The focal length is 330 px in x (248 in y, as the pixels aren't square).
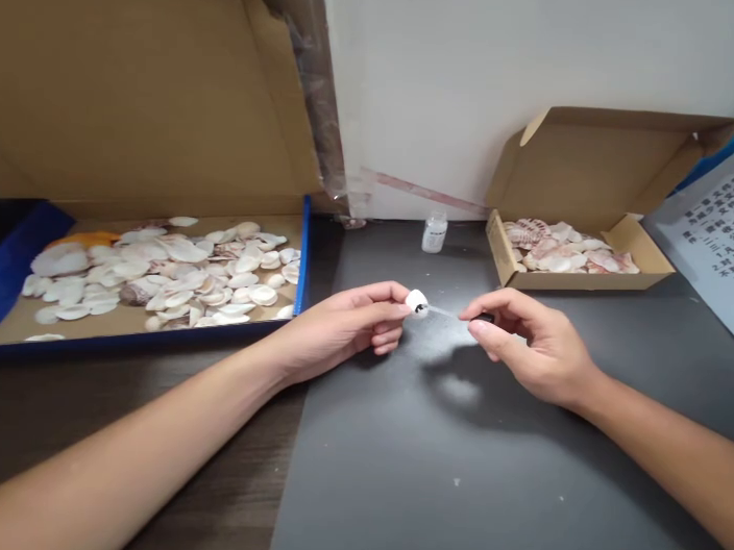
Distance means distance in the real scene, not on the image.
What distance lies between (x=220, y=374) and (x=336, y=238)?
23.1cm

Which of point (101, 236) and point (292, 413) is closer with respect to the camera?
point (292, 413)

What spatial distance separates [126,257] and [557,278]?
433 millimetres

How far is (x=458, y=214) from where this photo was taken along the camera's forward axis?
39.2 centimetres

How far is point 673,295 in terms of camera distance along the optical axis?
320 millimetres

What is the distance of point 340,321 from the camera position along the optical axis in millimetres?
235

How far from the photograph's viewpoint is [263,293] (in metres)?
0.336

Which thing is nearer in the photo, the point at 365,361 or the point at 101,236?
the point at 365,361

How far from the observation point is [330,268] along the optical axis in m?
0.371

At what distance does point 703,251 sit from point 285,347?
44.9 centimetres

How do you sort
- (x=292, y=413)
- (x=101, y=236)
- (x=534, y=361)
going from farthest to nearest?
(x=101, y=236)
(x=292, y=413)
(x=534, y=361)

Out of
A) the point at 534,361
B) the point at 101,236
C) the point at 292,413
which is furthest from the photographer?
the point at 101,236

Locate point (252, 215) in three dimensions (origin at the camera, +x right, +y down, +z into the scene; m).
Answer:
(-0.129, -0.092, 0.415)

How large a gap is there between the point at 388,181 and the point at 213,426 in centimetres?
31.1

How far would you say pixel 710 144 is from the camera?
0.250m

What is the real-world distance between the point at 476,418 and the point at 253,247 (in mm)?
299

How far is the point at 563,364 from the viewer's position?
19.0cm

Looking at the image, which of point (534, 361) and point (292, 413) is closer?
point (534, 361)

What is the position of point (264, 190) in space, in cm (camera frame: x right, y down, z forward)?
(-10.8, -12.4, 38.8)

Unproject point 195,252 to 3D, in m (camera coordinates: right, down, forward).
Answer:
(-0.166, -0.029, 0.364)

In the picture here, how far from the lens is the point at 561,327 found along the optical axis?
19.6cm

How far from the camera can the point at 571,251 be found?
0.347 meters

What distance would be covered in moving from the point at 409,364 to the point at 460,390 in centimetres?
5.1
